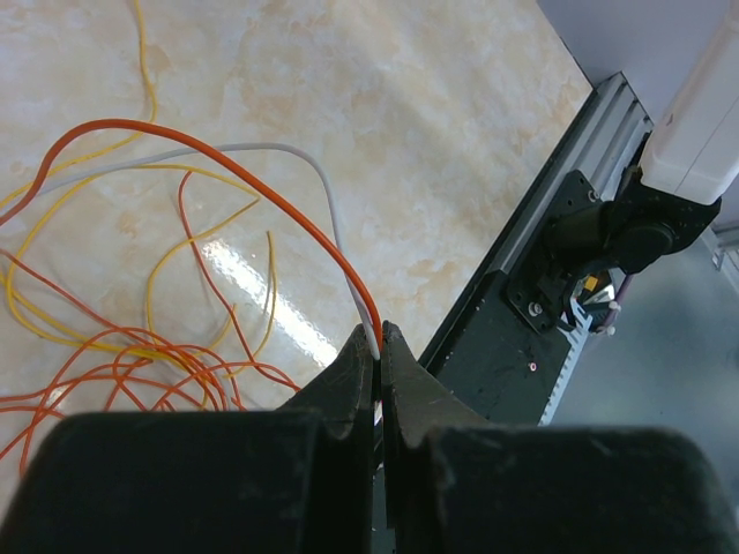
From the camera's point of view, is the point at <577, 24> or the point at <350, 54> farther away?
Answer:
point at <577, 24>
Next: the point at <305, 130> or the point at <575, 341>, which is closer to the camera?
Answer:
point at <305, 130>
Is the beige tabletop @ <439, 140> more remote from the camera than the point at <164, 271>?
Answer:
yes
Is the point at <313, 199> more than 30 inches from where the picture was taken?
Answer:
no
